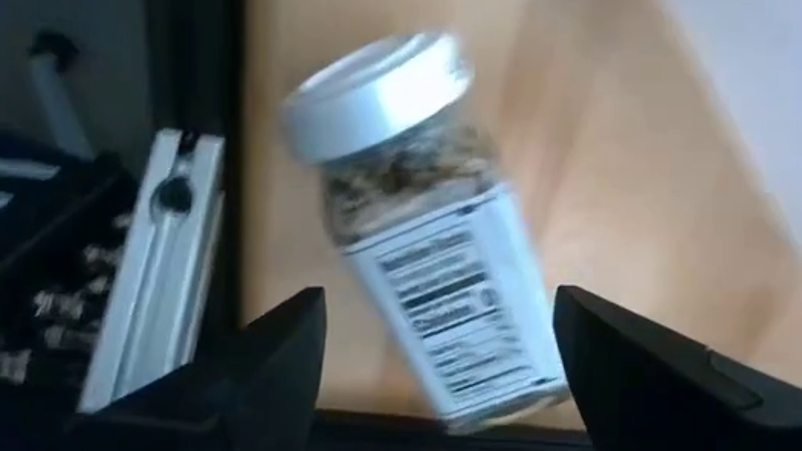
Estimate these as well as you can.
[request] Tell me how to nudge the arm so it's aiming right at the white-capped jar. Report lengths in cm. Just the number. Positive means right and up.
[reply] [-0.5, 1.7]
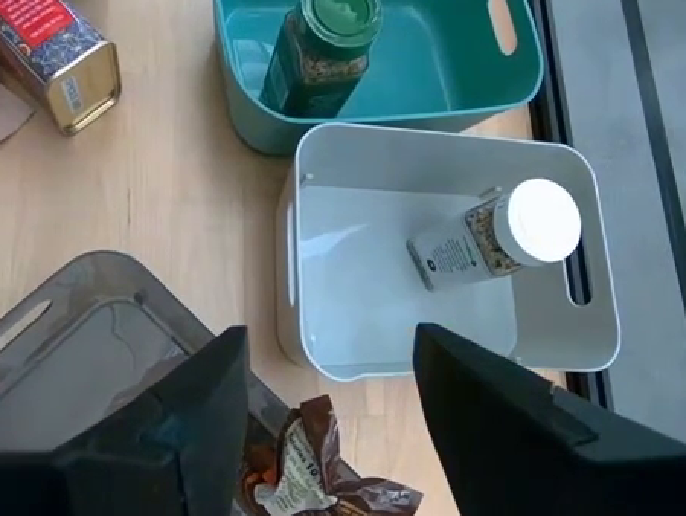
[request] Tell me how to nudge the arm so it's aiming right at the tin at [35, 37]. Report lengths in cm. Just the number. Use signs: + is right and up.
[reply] [-14.1, 7.7]
